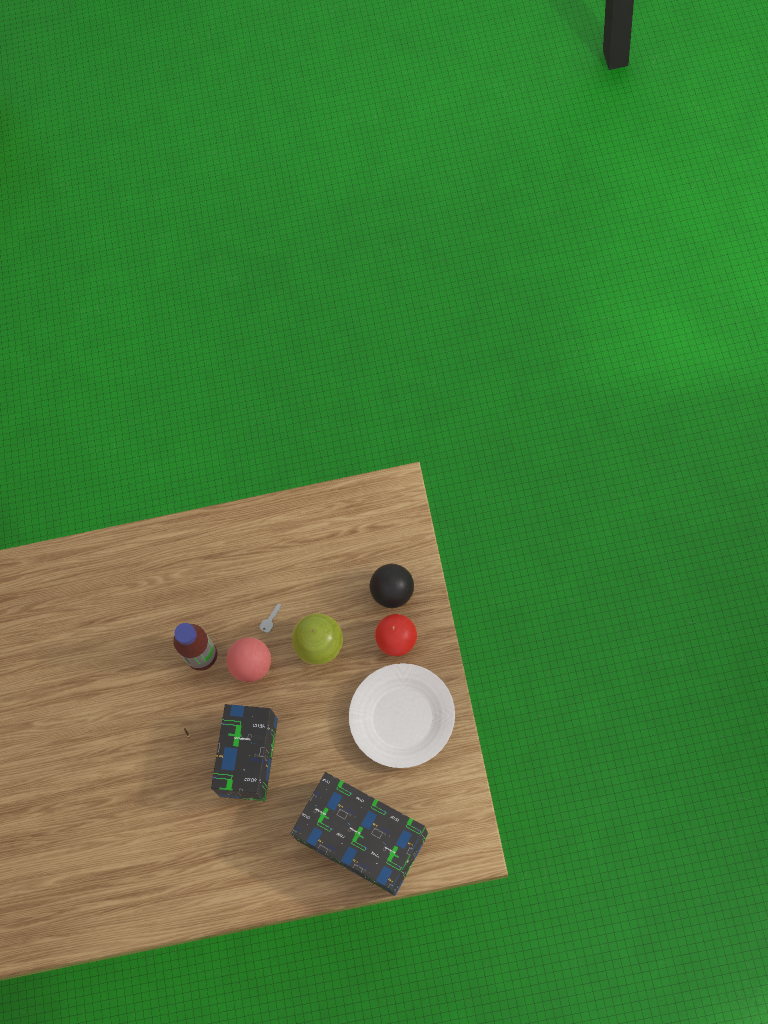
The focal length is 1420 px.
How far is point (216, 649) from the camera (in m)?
2.18
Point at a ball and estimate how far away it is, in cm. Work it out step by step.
Pixel: (391, 585)
Edges: (370, 586), (413, 586)
Apparent size = 413 - 370 = 43 px
True size ≈ 6.4 cm
Depth = focal length × true size / apparent size = 1420 × 6.4 / 43 = 211.3 cm
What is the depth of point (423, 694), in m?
2.12
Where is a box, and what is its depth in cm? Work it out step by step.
Pixel: (360, 833)
Edges: (307, 804), (412, 862)
Apparent size = √((412 - 307)² + (862 - 804)²) = 120 px
True size ≈ 16.8 cm
Depth = focal length × true size / apparent size = 1420 × 16.8 / 120 = 198.8 cm
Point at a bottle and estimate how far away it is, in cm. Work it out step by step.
Pixel: (194, 646)
Edges: (181, 656), (207, 635)
Apparent size = √((207 - 181)² + (656 - 635)²) = 33 px
True size ≈ 4.8 cm
Depth = focal length × true size / apparent size = 1420 × 4.8 / 33 = 206.5 cm
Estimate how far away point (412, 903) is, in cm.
265.6
